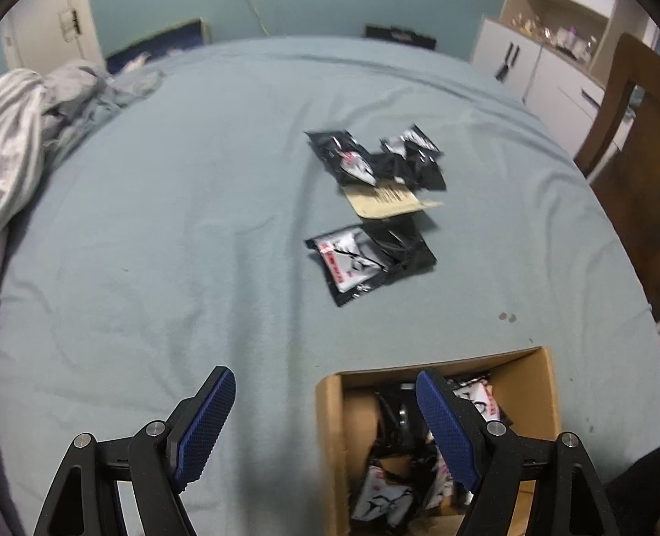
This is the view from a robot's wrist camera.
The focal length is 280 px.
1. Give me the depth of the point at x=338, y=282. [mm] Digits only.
250
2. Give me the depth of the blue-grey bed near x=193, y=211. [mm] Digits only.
279
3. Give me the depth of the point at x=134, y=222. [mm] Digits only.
268
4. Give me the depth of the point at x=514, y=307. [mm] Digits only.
259
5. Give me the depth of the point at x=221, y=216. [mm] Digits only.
277
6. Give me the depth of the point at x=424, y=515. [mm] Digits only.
139
